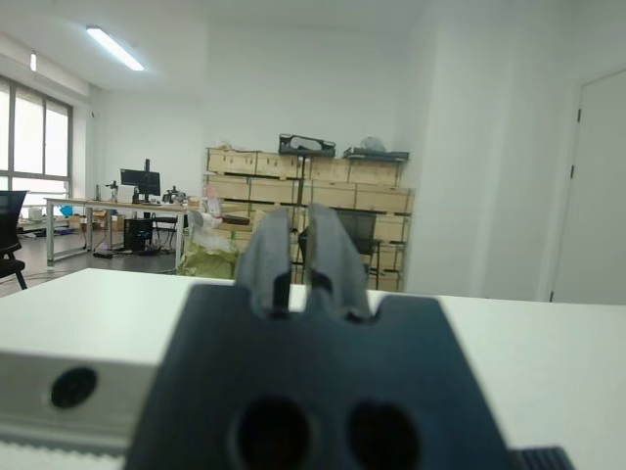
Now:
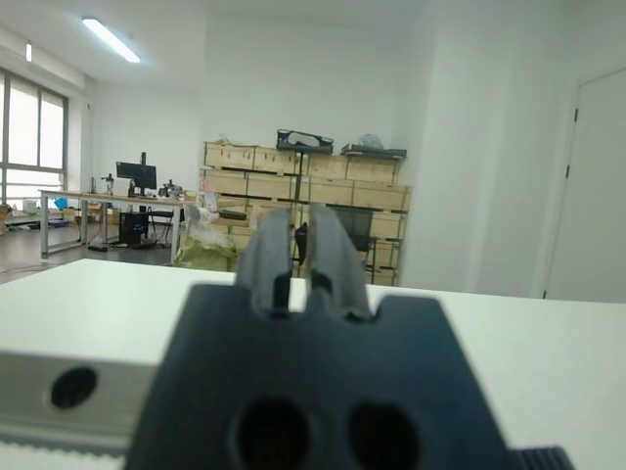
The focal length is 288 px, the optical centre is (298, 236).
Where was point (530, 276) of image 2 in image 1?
[536, 278]
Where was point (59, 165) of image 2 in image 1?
[64, 173]
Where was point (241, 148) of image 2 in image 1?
[243, 153]
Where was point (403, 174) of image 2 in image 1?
[406, 177]
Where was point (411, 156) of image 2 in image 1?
[413, 158]
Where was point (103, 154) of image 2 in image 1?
[107, 161]
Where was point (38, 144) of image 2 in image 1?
[43, 152]
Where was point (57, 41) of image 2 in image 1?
[61, 51]
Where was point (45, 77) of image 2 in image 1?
[50, 87]
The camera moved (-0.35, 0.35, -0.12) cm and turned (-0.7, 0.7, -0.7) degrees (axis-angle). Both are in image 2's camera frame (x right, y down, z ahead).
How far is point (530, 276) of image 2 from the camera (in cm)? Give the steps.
In image 1: (536, 278)
Lens distortion: small
With the camera's turn undone = (536, 278) rotated by (0.7, -0.7, 0.7) degrees = (529, 277)
Parallax in x = 529 - 530 = -1 px, too small to triangulate
Depth by eye ≈ 219.6 cm
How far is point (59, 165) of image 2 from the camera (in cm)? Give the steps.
In image 1: (64, 173)
Lens distortion: small
With the camera's turn undone = (64, 173) rotated by (0.7, -0.7, 0.7) degrees = (58, 166)
Parallax in x = 58 - 59 = -1 px, too small to triangulate
Depth by eye ≈ 470.4 cm
